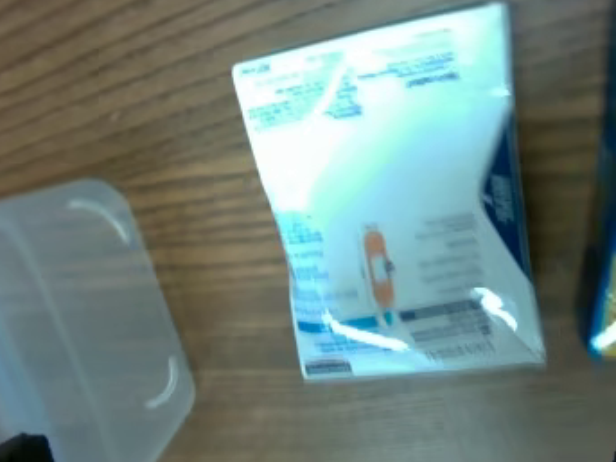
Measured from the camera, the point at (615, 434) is 8.6 inches away.
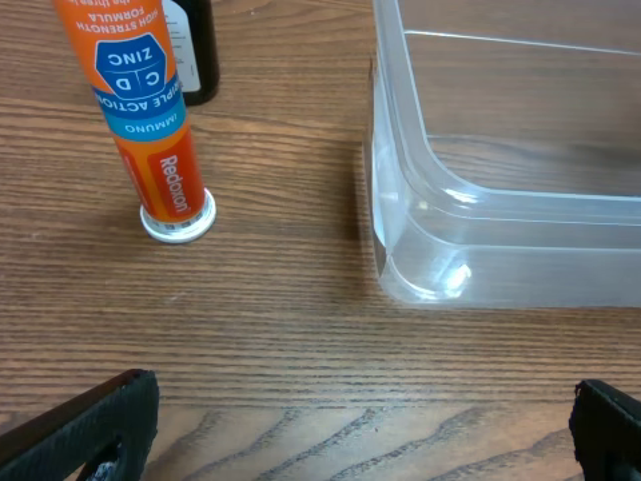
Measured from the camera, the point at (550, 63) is 12.5 inches away.
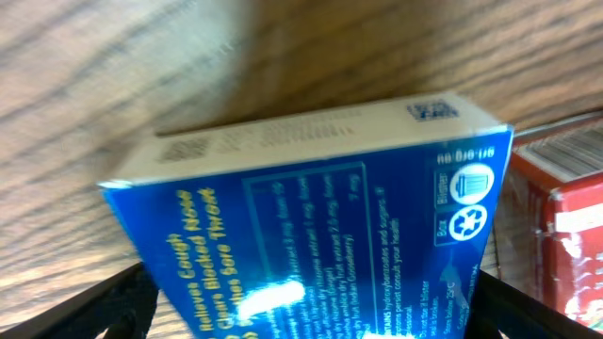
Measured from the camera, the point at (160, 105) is 3.2 inches away.
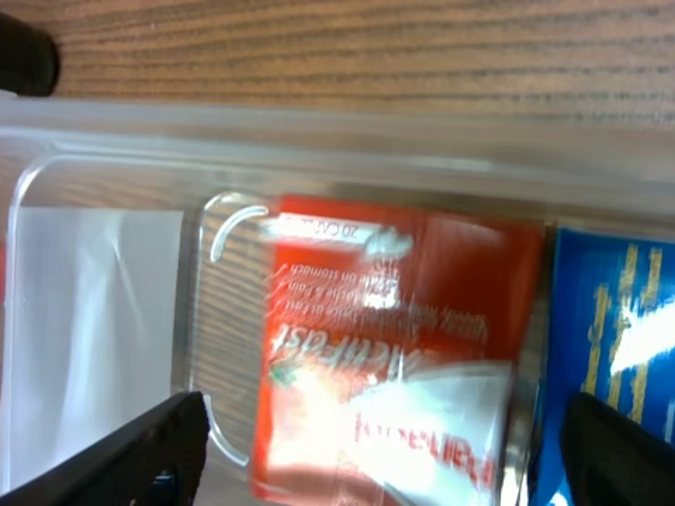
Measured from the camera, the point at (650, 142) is 4.7 inches away.
